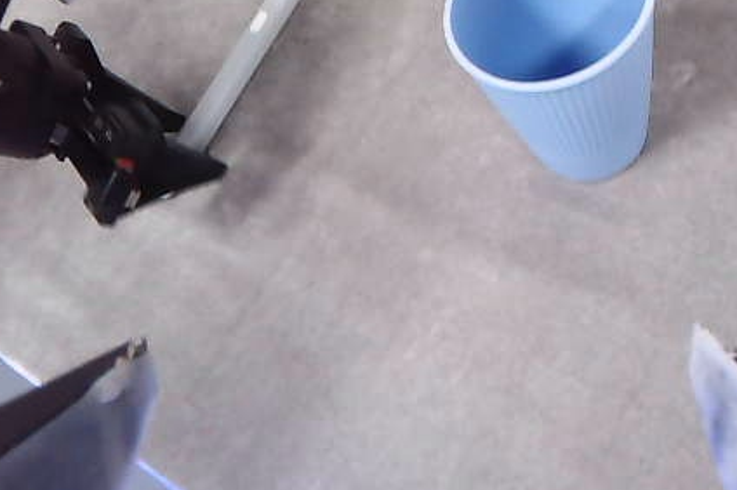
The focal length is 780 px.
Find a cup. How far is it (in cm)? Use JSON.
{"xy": [550, 4], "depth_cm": 34.3}
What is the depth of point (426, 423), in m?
0.36
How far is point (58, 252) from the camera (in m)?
0.48
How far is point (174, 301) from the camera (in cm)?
43.4
